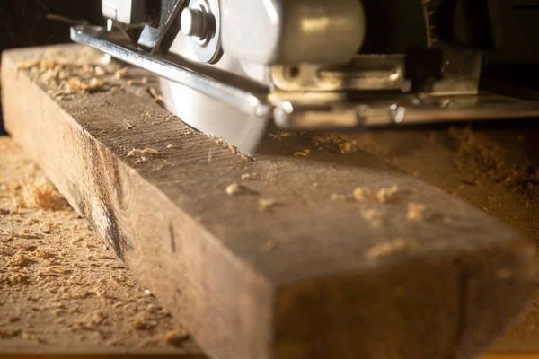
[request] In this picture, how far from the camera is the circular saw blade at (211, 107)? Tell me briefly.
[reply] Depth: 550 mm.
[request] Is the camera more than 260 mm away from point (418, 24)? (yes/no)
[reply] Yes.
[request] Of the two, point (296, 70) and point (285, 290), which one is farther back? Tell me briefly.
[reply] I'd go with point (296, 70).
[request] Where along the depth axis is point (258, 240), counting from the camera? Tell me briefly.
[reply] 425 mm or so.
